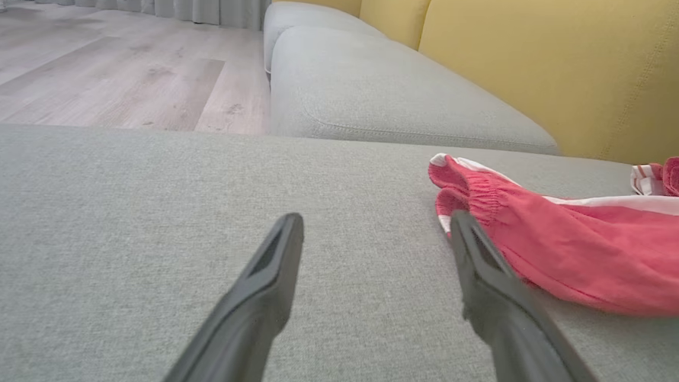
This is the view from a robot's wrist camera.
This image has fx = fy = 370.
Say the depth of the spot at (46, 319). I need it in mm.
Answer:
Roughly 183 millimeters.
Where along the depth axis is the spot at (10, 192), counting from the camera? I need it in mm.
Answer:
About 268 millimeters from the camera.
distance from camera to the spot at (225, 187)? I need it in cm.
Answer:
30.1 centimeters from the camera.
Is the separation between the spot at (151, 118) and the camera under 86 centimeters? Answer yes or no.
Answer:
no
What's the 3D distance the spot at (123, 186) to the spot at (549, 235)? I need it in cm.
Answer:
About 30.0 centimeters.
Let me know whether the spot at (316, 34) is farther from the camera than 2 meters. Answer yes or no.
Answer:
no
